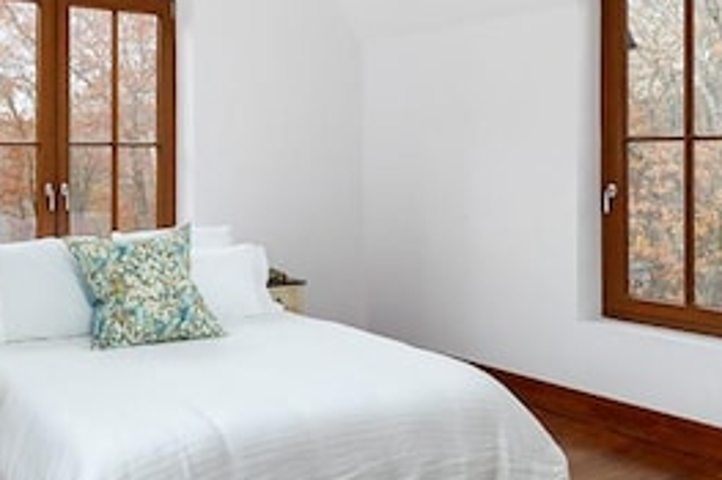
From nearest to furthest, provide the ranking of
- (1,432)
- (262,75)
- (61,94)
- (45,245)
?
(1,432), (45,245), (61,94), (262,75)

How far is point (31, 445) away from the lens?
7.18ft

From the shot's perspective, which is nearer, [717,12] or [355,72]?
[717,12]

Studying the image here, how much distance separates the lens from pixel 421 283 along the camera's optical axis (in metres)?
5.00

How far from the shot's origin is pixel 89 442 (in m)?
2.03

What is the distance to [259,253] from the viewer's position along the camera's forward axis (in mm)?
3661

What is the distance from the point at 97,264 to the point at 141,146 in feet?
4.36

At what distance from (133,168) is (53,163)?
1.52ft

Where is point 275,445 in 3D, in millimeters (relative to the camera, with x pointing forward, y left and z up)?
(2272, 232, -528)

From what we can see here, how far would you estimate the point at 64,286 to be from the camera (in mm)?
3047

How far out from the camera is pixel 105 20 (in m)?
4.05

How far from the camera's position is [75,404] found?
7.37 feet

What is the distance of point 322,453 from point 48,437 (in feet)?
2.37

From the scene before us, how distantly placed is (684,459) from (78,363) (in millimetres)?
2497

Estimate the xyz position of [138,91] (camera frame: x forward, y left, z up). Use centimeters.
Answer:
(422, 114, 76)

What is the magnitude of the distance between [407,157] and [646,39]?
4.48ft

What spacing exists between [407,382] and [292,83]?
2.52 meters

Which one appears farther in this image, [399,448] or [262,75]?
[262,75]

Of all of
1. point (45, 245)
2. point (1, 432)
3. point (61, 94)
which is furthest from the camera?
point (61, 94)

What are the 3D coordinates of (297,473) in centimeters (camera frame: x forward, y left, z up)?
(231, 18, -60)

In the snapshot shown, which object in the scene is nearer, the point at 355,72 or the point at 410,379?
the point at 410,379

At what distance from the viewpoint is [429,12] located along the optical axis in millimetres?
4727

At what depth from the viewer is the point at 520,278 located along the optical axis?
4.56 metres
